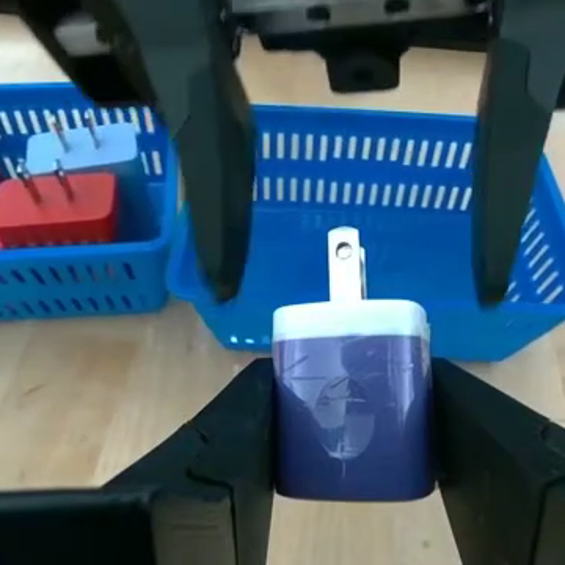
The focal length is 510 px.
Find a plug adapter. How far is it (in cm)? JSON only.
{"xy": [352, 390], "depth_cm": 8.7}
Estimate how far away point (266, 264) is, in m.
0.252
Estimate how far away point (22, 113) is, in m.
0.242
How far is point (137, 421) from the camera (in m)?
0.202
